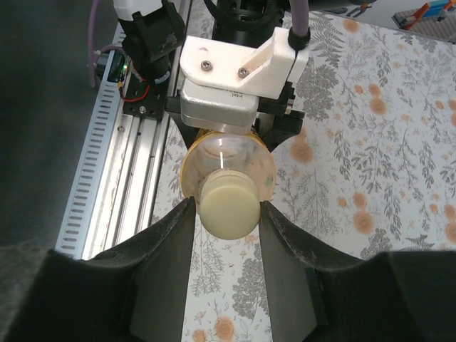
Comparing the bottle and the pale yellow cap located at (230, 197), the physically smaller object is the pale yellow cap.
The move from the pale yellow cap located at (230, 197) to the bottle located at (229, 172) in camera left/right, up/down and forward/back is 1 millimeter left, 12 millimeters up and 11 millimeters forward.
